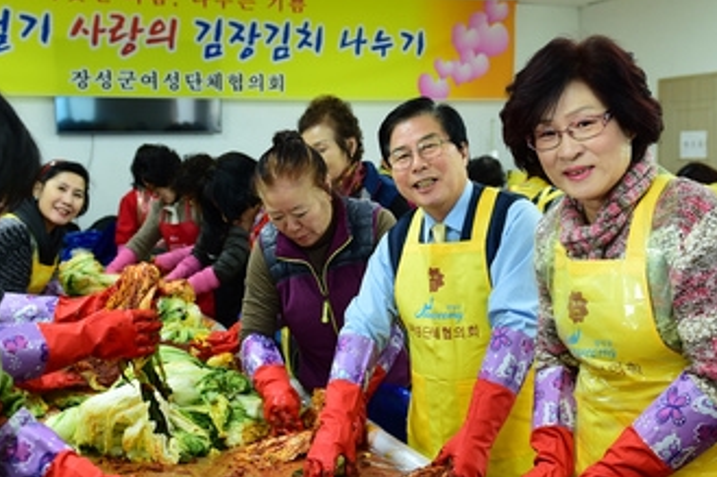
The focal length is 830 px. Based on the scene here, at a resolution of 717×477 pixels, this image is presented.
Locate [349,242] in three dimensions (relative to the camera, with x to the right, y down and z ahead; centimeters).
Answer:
(-3, 2, 322)

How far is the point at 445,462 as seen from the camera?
88.5 inches

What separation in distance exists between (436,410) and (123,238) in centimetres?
526

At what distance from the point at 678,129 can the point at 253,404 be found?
302 inches

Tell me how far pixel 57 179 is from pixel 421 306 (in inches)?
108

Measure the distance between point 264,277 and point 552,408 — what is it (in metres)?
1.48

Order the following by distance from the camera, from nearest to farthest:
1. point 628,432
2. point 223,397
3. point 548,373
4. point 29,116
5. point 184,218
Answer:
point 628,432 → point 548,373 → point 223,397 → point 184,218 → point 29,116

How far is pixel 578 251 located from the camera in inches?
81.6

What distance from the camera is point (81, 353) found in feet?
8.01

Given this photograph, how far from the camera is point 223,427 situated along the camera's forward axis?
288 centimetres

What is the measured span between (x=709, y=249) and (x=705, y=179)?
3695 mm

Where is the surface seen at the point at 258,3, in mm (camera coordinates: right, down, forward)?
(-1101, -2602, 9200)

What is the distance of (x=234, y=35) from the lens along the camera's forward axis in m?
9.23

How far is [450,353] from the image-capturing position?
275 centimetres

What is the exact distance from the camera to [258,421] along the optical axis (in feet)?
9.68

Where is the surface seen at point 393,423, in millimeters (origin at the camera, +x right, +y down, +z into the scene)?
(137, 713, 3216)

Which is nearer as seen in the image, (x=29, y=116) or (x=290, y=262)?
(x=290, y=262)

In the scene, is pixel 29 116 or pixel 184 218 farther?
pixel 29 116

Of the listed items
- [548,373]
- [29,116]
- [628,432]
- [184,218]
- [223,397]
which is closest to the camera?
[628,432]

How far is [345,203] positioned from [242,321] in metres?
0.64

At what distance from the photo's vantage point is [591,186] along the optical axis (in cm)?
200

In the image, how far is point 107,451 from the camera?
9.02 feet
